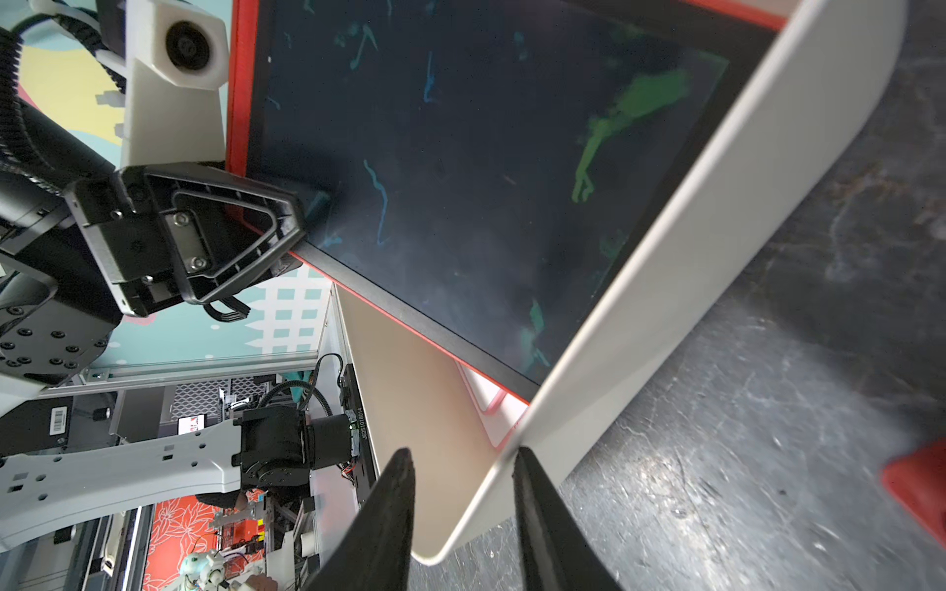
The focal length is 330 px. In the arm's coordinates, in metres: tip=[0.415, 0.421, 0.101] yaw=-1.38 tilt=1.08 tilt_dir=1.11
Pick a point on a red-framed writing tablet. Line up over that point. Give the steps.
Red-framed writing tablet: at (460, 179)
Where the gripper would land: (501, 466)
Offset right in the image ≈ -0.016 m
Offset up in the image ≈ 0.090 m
Image right, in the arm's axes = (cos(yaw), sin(yaw)) = (cos(-1.38), sin(-1.38)) = (0.190, -0.982)
Image up, in the arm's axes = (-sin(yaw), cos(yaw)) = (0.982, 0.190)
Move = offset right × image right + offset up × image up = -0.016 × (0.190, -0.982) + 0.090 × (0.982, 0.190) = (0.085, 0.033) m
Target = tip + move = (0.415, 0.421) + (0.085, 0.033) = (0.500, 0.454) m
Length of the move = √(0.085² + 0.033²) = 0.091 m
Already lined up (within 0.02 m)? 0.091 ≥ 0.02, so no
